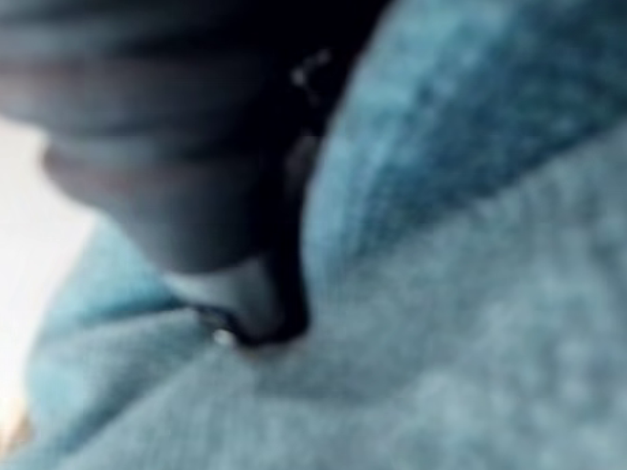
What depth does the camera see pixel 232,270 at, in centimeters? Maybe 8.1 cm.
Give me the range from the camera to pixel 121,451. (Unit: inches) It's 3.2 in away.
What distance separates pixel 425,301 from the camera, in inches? 2.4 in from the camera.
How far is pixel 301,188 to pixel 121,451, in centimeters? I'd say 6.0 cm.
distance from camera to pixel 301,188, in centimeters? Pixel 301,188 sits about 7.9 cm away.
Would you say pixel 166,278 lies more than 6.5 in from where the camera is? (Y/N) N.
